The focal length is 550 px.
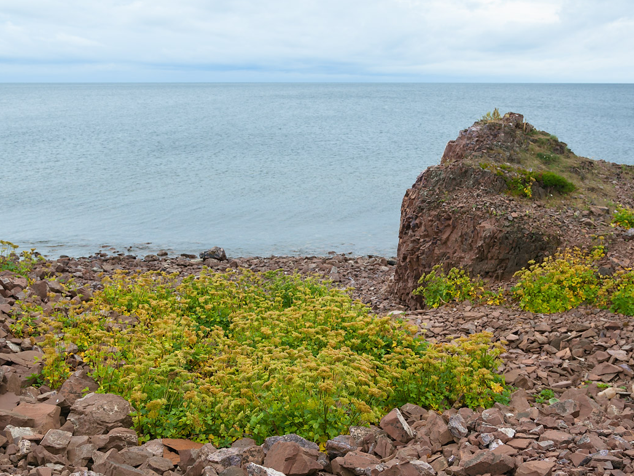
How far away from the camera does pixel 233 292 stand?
9782 millimetres

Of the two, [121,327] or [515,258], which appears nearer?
[121,327]

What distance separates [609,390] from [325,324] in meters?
3.86

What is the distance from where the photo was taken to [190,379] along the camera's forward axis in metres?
6.91

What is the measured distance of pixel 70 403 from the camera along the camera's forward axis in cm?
626

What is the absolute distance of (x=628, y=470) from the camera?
5032 millimetres

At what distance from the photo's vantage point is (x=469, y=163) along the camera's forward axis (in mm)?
13246

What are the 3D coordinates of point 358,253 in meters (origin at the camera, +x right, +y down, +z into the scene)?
(1.54, 0.58, 20.53)

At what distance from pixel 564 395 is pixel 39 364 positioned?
6.84m

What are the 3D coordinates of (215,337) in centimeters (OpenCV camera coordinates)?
(-134, 132, 734)

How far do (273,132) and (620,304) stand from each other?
196ft

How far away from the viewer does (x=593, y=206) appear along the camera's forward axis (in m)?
12.9

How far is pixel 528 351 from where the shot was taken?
345 inches

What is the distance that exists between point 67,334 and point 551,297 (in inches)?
316

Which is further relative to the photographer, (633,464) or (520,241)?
(520,241)

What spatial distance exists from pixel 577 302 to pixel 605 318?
0.66 meters

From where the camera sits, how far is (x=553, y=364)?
8144 mm

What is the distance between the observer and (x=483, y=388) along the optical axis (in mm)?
6636

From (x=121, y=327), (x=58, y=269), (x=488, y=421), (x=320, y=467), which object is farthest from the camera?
(x=58, y=269)

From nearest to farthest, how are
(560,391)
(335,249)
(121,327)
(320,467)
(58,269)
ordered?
(320,467) → (560,391) → (121,327) → (58,269) → (335,249)

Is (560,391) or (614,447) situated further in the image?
(560,391)

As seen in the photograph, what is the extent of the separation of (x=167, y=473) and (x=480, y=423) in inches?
124

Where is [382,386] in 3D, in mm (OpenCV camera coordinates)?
(721, 1635, 6104)
